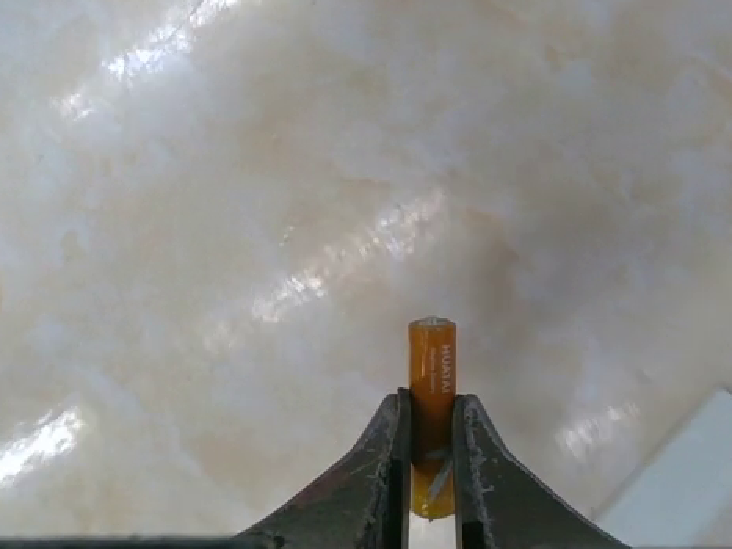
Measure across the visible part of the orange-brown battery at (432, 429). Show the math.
Physical size ≈ 4.3 cm
Edges: (432, 319), (432, 518)
Size in pixels = 518 − 319 = 199 px
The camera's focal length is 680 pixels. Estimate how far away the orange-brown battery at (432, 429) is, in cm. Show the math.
Depth = focal length × physical size ÷ size in pixels = 680 × 4.3 ÷ 199 = 14.7 cm
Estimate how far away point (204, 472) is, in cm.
19.9
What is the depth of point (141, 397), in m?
0.196
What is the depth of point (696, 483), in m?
0.190
